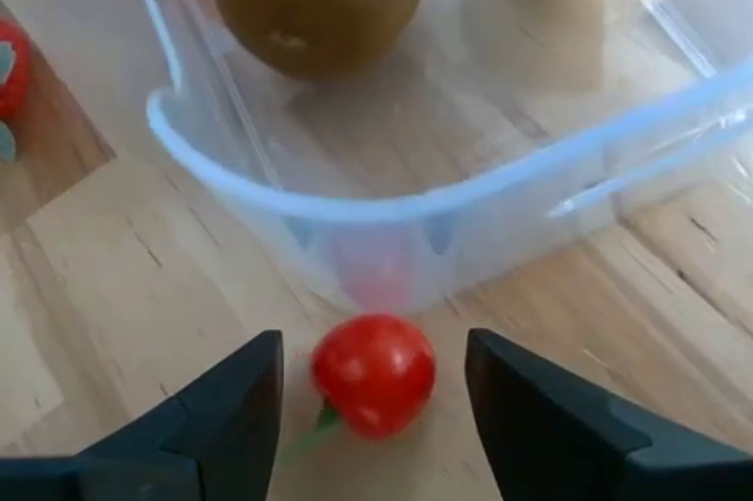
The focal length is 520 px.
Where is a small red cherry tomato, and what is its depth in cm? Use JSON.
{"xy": [374, 363], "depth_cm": 10.1}
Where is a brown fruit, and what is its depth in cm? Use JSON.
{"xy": [317, 24], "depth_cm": 10.8}
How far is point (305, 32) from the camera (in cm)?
10.9
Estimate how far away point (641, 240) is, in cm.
13.0
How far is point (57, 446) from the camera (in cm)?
12.5
